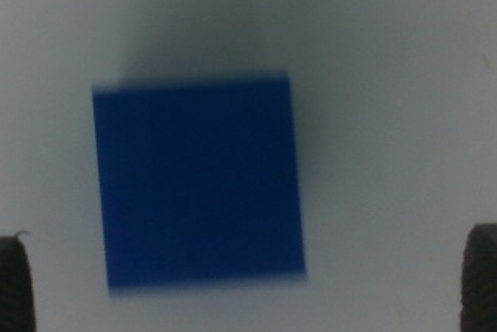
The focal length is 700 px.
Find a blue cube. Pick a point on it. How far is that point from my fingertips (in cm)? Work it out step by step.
Where the fingertips would meet: pixel (245, 287), depth ≈ 11.9 cm
Blue cube: pixel (198, 184), depth ≈ 18.2 cm
Ahead = object depth − fingertip depth = 18.2 − 11.9 = 6.3 cm
Right of the fingertips ≈ -1.0 cm
Down from the fingertips ≈ -1.0 cm
Straight-line distance = √(ahead² + right² + down²) = √(6.3² + (-1.0)² + (-1.0)²) = 6.5 cm
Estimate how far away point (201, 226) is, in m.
0.181
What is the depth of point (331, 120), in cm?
22.5
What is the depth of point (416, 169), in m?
0.225
